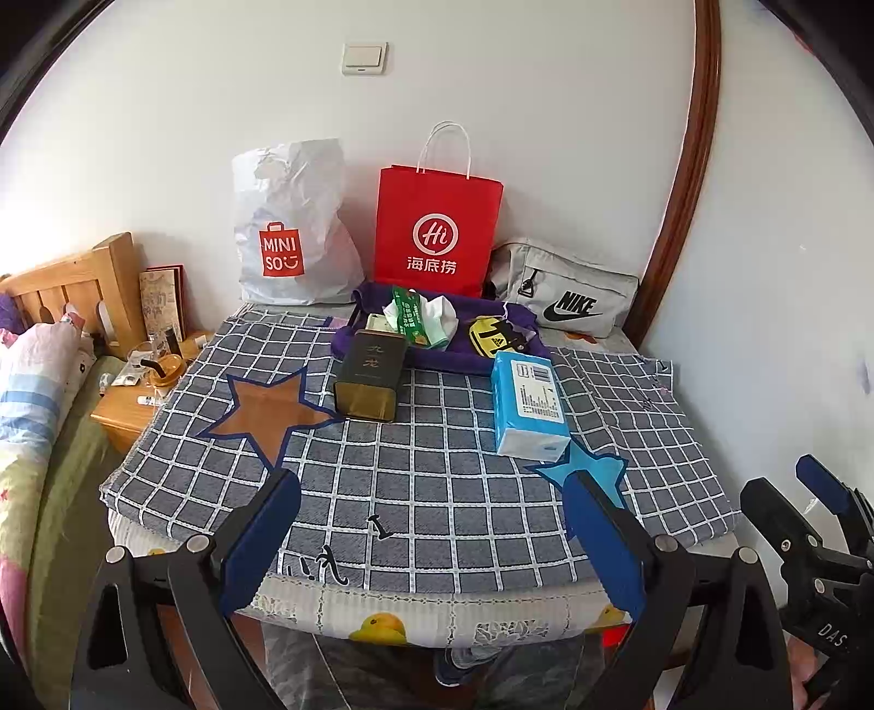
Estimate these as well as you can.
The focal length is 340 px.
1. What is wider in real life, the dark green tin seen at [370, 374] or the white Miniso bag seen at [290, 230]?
white Miniso bag
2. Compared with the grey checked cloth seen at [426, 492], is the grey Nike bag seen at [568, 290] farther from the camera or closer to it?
farther
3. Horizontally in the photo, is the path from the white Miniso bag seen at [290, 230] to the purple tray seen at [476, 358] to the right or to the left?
right
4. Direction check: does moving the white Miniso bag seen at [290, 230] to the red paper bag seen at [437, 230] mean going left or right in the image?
right
